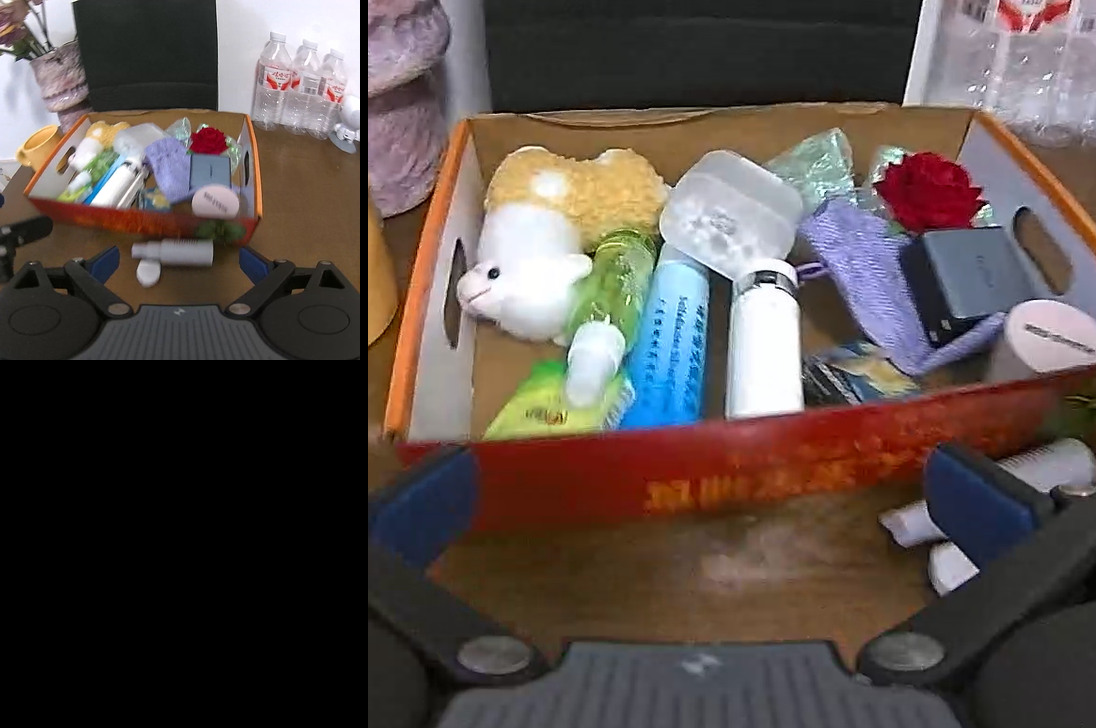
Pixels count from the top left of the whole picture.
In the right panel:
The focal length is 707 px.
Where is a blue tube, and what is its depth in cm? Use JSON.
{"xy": [670, 339], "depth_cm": 32.2}
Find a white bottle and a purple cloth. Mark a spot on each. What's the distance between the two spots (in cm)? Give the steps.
White bottle: at (764, 339), depth ≈ 28.3 cm
Purple cloth: at (863, 264), depth ≈ 33.5 cm
Difference in the image plane ≈ 6.1 cm
Depth difference = 33.5 - 28.3 = 5.2 cm
Straight-line distance = √(difference in the image plane² + depth difference²) = √(6.1² + 5.2²) = 8.0 cm
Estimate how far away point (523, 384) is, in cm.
30.8
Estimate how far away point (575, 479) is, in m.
0.240
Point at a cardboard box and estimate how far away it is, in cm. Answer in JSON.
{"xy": [1070, 208], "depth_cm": 34.2}
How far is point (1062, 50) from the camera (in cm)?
48.6
